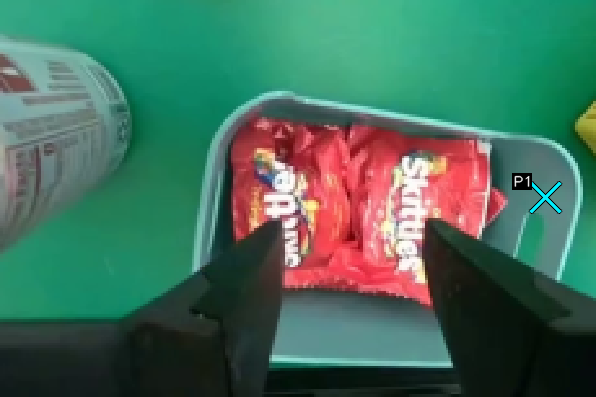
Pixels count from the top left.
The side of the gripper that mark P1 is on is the right.
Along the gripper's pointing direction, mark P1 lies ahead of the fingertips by 73mm.
